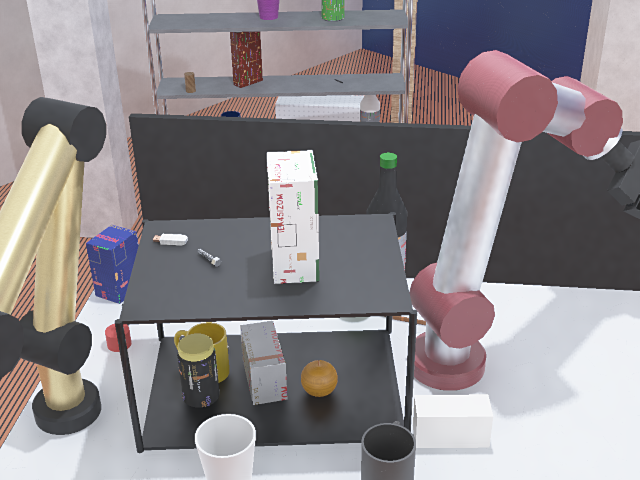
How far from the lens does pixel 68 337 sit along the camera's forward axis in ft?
4.33

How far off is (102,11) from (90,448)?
2.03 metres

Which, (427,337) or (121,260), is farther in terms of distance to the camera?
(121,260)

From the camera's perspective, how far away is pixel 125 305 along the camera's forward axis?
126.4cm

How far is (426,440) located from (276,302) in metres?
0.33

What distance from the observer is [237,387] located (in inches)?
58.19

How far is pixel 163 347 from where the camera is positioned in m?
1.57

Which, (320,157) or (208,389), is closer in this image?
(208,389)

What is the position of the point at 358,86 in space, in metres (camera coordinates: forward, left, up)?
(2.893, -0.128, 0.510)

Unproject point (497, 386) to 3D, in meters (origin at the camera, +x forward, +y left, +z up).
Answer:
(1.480, -0.302, -0.249)

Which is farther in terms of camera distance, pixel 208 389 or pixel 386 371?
pixel 386 371

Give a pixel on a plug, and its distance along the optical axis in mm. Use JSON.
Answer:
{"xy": [171, 239], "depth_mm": 1398}

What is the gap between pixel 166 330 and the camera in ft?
5.33

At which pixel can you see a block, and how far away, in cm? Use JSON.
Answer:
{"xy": [452, 421], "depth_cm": 133.1}

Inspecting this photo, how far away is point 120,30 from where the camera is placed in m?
3.92

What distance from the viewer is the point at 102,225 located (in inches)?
131.90

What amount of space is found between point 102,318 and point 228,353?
0.28 meters

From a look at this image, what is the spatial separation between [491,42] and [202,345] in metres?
3.52

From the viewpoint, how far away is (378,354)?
5.075ft
